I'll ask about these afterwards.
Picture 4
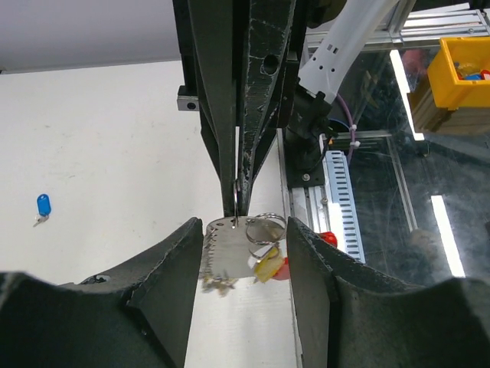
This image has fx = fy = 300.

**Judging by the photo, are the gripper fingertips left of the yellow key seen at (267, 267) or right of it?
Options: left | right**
left

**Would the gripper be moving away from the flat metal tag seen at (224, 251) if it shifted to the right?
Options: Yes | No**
Yes

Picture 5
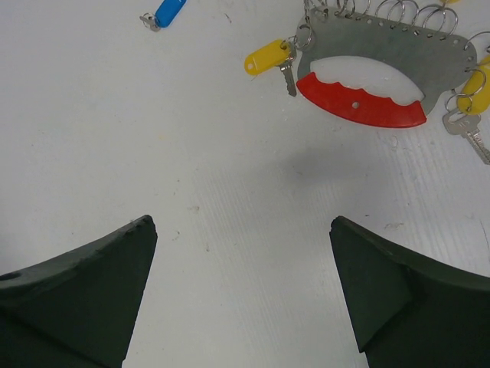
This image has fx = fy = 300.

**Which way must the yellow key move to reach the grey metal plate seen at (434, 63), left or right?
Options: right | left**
right

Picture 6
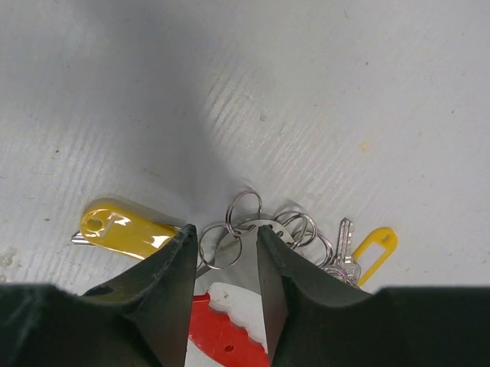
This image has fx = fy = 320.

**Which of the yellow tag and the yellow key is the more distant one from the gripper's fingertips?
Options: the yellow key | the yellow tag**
the yellow tag

